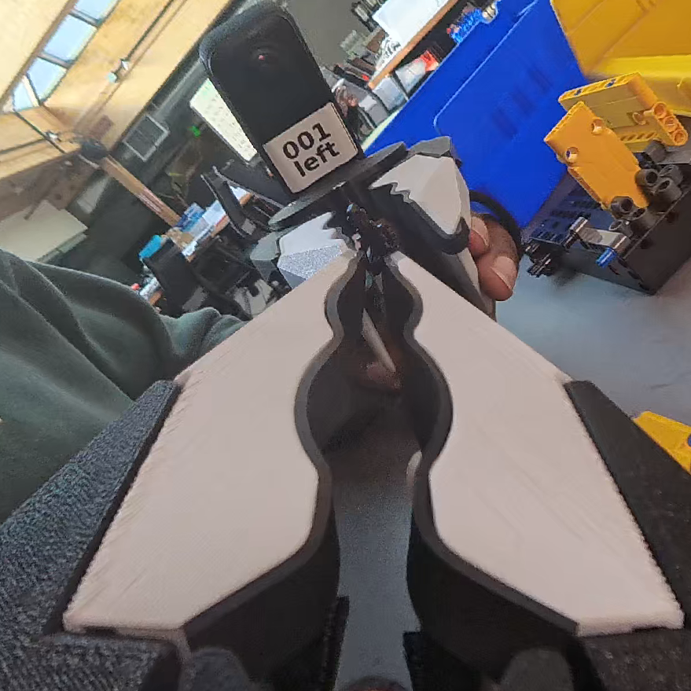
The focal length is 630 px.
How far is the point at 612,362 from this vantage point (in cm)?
26.8

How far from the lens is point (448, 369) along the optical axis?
0.098 meters

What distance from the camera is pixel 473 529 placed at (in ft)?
0.241

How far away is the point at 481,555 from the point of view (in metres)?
0.070

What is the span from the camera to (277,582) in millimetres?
69

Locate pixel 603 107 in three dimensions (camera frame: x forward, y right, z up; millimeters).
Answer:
(300, 129, 119)

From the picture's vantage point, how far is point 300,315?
11.1 cm

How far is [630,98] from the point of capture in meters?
0.273

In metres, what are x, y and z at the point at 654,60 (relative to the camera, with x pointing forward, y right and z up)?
(0.321, 0.166, 0.153)

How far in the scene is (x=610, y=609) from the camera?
64mm

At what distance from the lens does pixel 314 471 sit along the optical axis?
8.1cm
